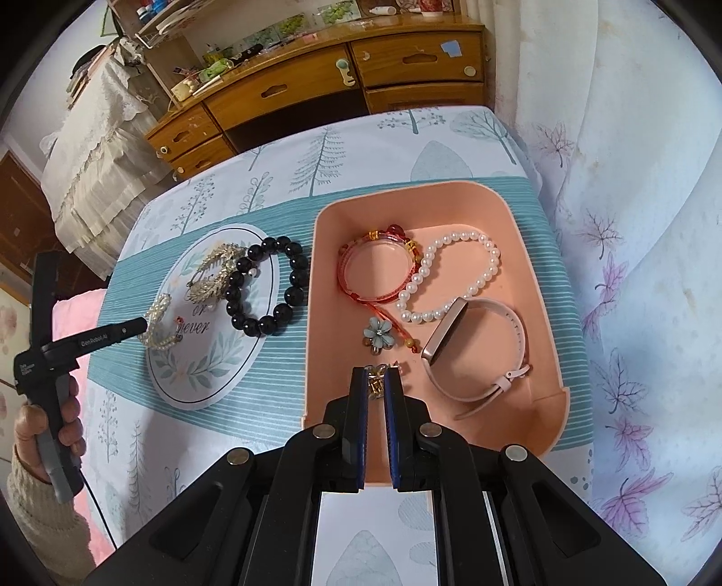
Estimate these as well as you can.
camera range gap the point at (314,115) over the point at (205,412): 48 cm
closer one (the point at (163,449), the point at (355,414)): the point at (355,414)
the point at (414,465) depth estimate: 7 cm
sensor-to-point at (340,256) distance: 21 cm
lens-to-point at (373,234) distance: 21 cm
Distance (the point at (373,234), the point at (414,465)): 18 cm
